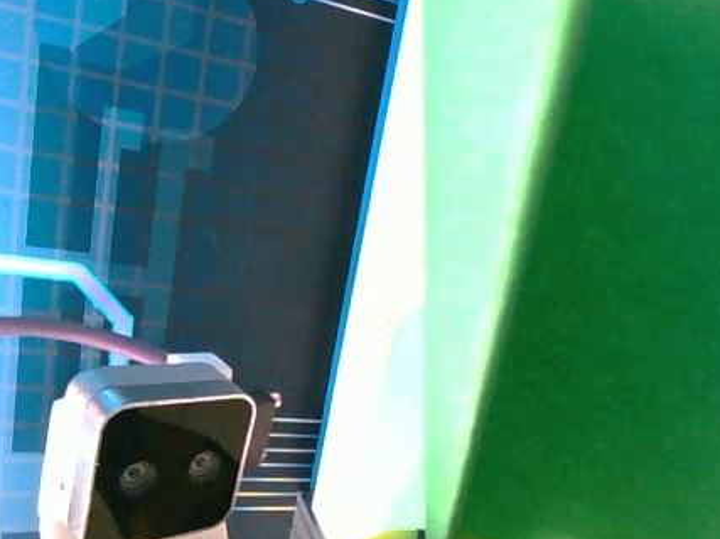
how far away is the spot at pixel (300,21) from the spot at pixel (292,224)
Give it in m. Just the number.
0.192
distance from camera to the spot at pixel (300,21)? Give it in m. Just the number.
0.645
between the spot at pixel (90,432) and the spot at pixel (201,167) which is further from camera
spot at pixel (201,167)
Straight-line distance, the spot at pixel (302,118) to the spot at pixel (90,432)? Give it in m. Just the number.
0.537
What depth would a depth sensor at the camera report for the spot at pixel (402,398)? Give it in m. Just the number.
0.521
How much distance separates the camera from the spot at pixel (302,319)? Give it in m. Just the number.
0.700
